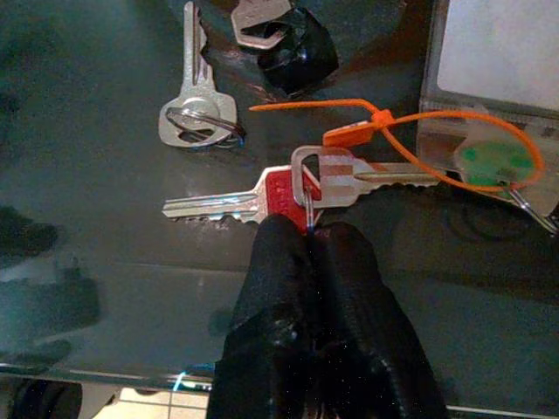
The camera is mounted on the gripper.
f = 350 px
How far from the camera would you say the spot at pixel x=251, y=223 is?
4.6 in.

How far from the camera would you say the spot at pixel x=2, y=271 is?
4.9 in.

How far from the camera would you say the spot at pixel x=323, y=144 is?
4.5 in.

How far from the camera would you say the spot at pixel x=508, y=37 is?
3.9 in.

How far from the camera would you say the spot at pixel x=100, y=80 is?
5.4 in.

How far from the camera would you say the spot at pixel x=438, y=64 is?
4.2 in.

